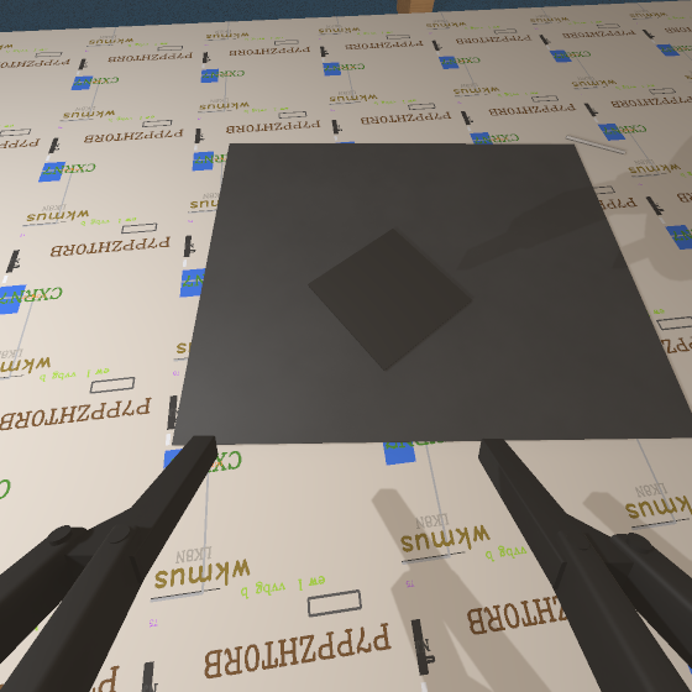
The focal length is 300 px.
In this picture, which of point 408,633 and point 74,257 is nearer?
point 408,633

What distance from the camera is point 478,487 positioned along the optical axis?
20.8 cm

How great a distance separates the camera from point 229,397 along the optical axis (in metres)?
0.227

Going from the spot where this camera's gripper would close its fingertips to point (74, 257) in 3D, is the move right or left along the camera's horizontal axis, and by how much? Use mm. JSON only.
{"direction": "left", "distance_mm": 246}

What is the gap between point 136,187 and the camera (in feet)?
1.014

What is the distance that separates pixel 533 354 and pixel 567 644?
0.593 ft

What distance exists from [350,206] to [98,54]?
418mm

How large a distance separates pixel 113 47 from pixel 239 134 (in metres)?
0.253

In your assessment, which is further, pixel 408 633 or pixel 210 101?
pixel 210 101

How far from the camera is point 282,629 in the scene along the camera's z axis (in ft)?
0.585

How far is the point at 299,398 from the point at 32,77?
53.3cm

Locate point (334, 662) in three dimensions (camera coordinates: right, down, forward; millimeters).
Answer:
(-7, 180, 173)

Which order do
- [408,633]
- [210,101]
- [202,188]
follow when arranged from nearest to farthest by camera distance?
[408,633] < [202,188] < [210,101]

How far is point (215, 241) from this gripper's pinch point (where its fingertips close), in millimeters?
243

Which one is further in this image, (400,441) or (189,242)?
(189,242)

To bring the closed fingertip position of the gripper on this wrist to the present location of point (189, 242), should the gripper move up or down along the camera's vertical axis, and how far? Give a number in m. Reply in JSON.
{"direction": "up", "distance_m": 0.136}

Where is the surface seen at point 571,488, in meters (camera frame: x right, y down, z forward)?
(0.154, 0.098, 0.209)

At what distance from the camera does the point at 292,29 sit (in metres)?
0.425

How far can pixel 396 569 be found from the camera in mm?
190

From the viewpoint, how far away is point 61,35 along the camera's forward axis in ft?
1.352

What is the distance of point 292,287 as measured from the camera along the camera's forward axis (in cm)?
26.4

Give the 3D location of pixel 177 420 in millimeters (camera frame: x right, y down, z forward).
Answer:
(-122, 54, 220)

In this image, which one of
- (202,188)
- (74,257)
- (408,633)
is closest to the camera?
(408,633)

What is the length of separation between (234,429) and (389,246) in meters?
0.202

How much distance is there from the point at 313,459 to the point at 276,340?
9.5 centimetres

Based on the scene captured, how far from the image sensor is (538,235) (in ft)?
0.946

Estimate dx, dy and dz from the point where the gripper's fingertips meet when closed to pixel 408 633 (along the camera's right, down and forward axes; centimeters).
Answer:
(3.6, 12.8, 5.8)
